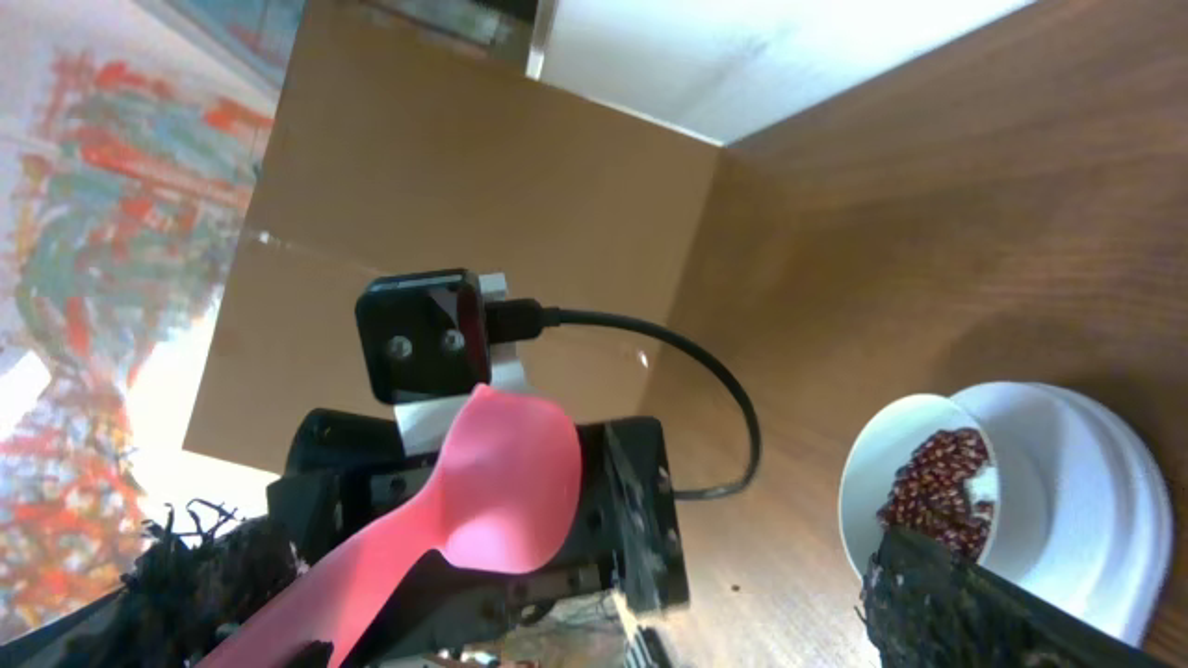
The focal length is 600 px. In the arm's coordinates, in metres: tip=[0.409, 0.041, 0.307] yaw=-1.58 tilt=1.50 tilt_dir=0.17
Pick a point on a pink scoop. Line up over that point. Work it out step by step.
Pink scoop: at (489, 513)
Spot straight below the gripper: right of the picture
Error right in the picture ≈ -0.035 m
Error up in the picture ≈ 0.031 m
Picture right, in the arm's axes = (cos(yaw), sin(yaw)) = (cos(-1.58), sin(-1.58)) = (-0.009, -1.000)
Picture up, in the arm's axes = (-sin(yaw), cos(yaw)) = (1.000, -0.009)
Move = error right · picture right + error up · picture up = -0.035 · (-0.009, -1.000) + 0.031 · (1.000, -0.009) = (0.031, 0.035) m
Target = tip + move = (0.409, 0.041) + (0.031, 0.035) = (0.440, 0.076) m
Length of the move = √(0.031² + 0.035²) = 0.047 m
Lined up before the move (within 0.02 m)? 0.047 ≥ 0.02, so no
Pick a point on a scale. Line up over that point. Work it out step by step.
Scale: at (1096, 574)
Spot straight below the gripper: right of the picture
Error right in the picture ≈ -0.077 m
Error up in the picture ≈ 0.108 m
Picture right, in the arm's axes = (cos(yaw), sin(yaw)) = (cos(-1.58), sin(-1.58)) = (-0.009, -1.000)
Picture up, in the arm's axes = (-sin(yaw), cos(yaw)) = (1.000, -0.009)
Move = error right · picture right + error up · picture up = -0.077 · (-0.009, -1.000) + 0.108 · (1.000, -0.009) = (0.109, 0.076) m
Target = tip + move = (0.409, 0.041) + (0.109, 0.076) = (0.518, 0.117) m
Length of the move = √(0.109² + 0.076²) = 0.133 m
Lined up before the move (within 0.02 m)? 0.133 ≥ 0.02, so no
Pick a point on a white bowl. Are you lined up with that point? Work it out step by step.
White bowl: at (925, 414)
Spot straight below the gripper: right of the picture
Error right in the picture ≈ -0.087 m
Error up in the picture ≈ 0.216 m
Picture right, in the arm's axes = (cos(yaw), sin(yaw)) = (cos(-1.58), sin(-1.58)) = (-0.009, -1.000)
Picture up, in the arm's axes = (-sin(yaw), cos(yaw)) = (1.000, -0.009)
Move = error right · picture right + error up · picture up = -0.087 · (-0.009, -1.000) + 0.216 · (1.000, -0.009) = (0.217, 0.085) m
Target = tip + move = (0.409, 0.041) + (0.217, 0.085) = (0.626, 0.126) m
Length of the move = √(0.217² + 0.085²) = 0.233 m
Lined up (within 0.02 m)? 0.233 ≥ 0.02, so no
